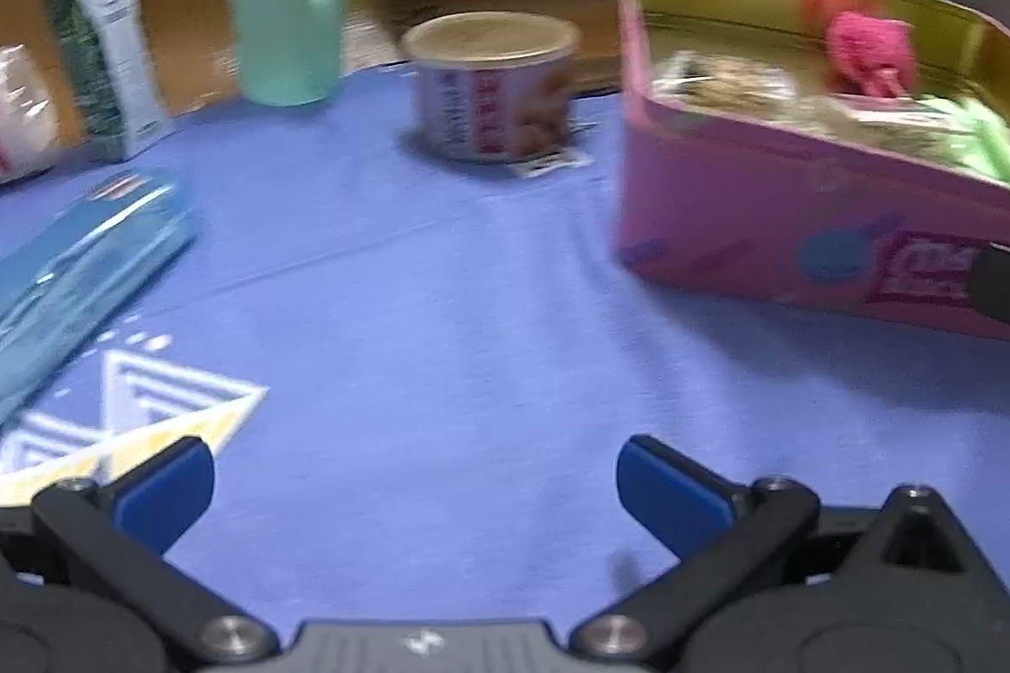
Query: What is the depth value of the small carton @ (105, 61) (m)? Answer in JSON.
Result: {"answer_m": 0.341}
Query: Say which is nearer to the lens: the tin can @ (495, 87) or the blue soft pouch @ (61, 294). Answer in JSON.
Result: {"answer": "blue soft pouch"}
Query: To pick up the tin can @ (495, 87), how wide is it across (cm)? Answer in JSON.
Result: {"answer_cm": 7.7}
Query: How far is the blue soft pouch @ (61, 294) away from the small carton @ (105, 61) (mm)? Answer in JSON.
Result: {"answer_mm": 192}
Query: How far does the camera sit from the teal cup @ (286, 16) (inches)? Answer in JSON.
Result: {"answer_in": 14.2}
